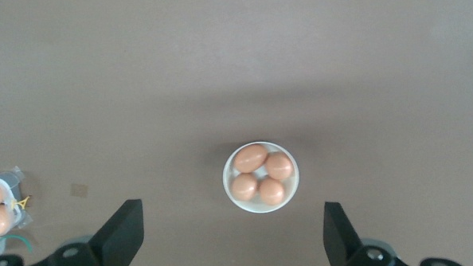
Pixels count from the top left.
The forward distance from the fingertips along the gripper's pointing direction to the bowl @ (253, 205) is 0.32 m.
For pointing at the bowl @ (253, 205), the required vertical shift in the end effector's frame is down.
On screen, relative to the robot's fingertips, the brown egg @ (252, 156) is higher.
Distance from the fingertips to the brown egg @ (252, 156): 0.33 m.
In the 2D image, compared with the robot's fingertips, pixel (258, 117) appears higher.
